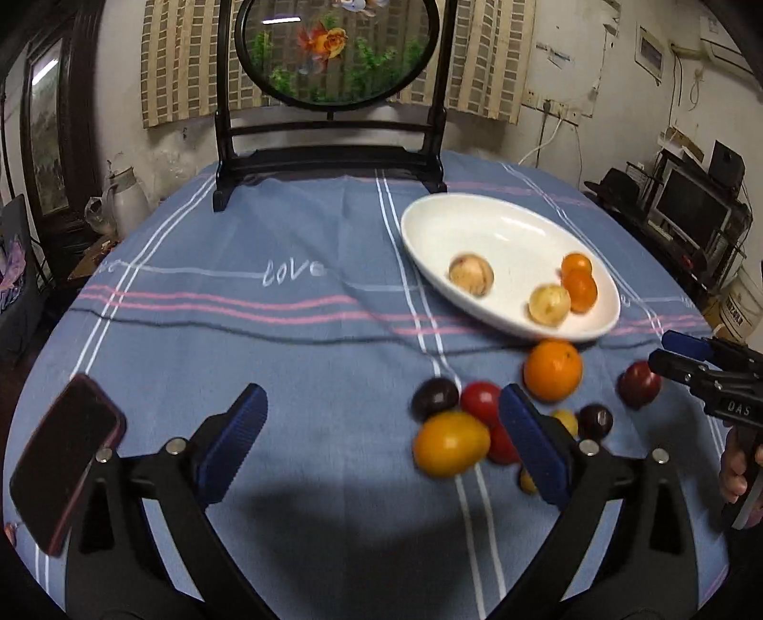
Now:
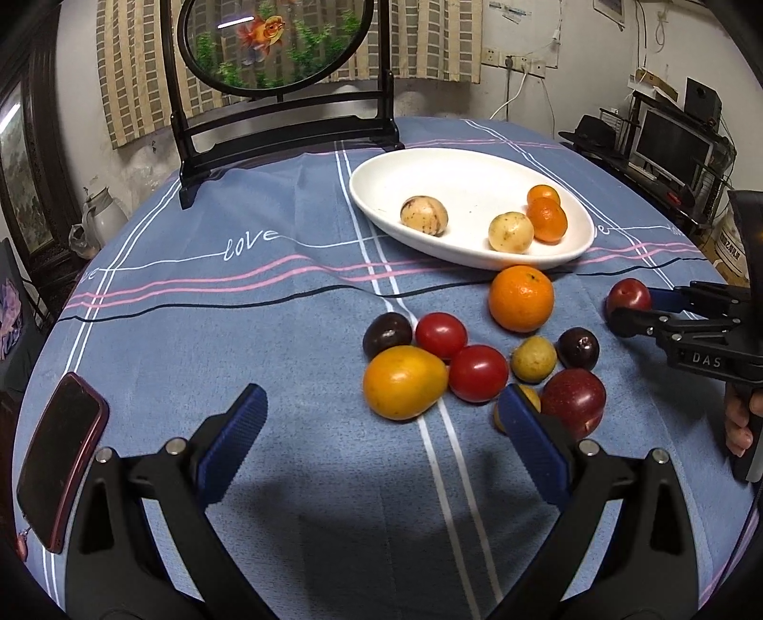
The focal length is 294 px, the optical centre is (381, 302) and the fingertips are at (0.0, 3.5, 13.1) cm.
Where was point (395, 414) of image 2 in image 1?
[441, 474]
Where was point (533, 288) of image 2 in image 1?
[567, 365]
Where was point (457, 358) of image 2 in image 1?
[497, 426]
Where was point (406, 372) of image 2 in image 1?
[458, 441]
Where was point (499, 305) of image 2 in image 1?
[535, 378]
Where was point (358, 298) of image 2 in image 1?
[407, 354]
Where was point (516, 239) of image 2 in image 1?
[556, 313]
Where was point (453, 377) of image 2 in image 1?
[493, 443]
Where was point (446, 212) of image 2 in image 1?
[493, 275]
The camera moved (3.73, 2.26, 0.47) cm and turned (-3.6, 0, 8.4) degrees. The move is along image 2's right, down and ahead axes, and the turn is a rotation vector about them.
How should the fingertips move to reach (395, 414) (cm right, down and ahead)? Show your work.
Match in image 1: (441, 474)
Lens distortion: too large to triangulate
Estimated depth ≈ 13.1 cm
Right of the camera ≈ 0.6 cm
Down from the camera ≈ 5.3 cm
From the fingertips = (right, down, depth) − fingertips = (0.6, 5.3, 13.1) − (0.0, 3.5, 13.1) = (0.6, 1.8, 0.0) cm
Between the fingers? maybe
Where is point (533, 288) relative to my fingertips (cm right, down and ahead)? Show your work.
Match in image 1: (567, 365)
Lens distortion: too large to triangulate
Estimated depth ≈ 16.4 cm
Right of the camera ≈ 9.4 cm
Down from the camera ≈ -0.9 cm
From the fingertips = (right, down, depth) − fingertips = (9.4, -0.9, 16.4) − (0.0, 3.5, 13.1) = (9.4, -4.4, 3.3) cm
Between the fingers? no
